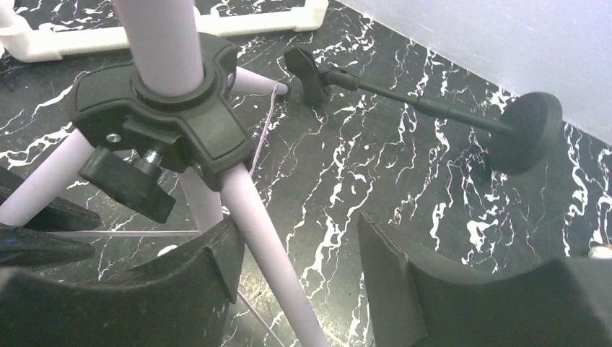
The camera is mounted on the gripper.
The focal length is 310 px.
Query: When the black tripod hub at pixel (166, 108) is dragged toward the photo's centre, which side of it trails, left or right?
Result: left
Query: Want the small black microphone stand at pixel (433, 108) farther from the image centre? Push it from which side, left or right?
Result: left
